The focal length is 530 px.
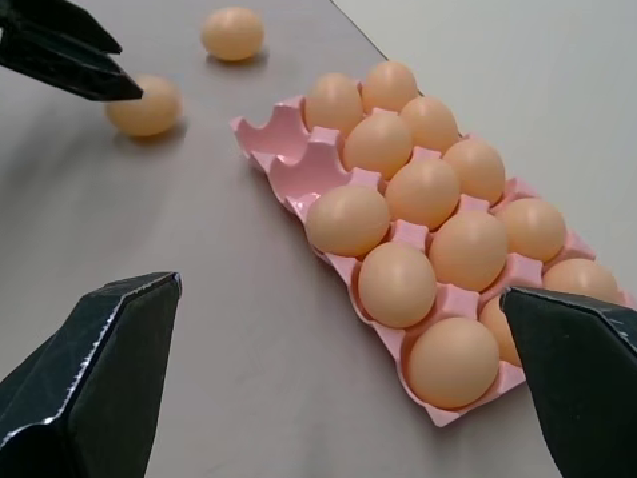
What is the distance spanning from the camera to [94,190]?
0.324m

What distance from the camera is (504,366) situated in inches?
9.20

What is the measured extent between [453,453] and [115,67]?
0.947ft

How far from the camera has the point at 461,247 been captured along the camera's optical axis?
27.5 centimetres

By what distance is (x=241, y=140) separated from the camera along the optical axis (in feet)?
1.117

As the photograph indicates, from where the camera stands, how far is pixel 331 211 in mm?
277

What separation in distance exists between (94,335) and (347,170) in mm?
273

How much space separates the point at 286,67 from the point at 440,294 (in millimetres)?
259

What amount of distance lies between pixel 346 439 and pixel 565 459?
16.9 centimetres

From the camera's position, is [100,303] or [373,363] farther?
[373,363]

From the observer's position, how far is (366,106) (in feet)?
1.199

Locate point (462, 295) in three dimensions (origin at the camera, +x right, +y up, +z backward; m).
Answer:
(0.069, -0.027, -0.256)

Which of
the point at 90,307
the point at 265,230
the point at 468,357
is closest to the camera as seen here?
the point at 90,307

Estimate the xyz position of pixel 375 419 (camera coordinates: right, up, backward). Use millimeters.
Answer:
(27, -85, -246)

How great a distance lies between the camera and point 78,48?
12.31 inches

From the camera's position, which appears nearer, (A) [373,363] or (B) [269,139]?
(A) [373,363]

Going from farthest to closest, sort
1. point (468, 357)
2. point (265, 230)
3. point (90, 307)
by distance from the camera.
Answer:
point (265, 230) > point (468, 357) > point (90, 307)

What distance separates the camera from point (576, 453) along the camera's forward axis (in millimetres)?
78

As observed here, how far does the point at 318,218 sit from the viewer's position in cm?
27.8

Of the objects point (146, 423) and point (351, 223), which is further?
point (351, 223)

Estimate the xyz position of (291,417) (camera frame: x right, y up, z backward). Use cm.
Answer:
(-1.3, -8.3, -24.1)

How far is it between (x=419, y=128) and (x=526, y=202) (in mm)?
82

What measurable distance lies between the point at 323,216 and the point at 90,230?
138 mm
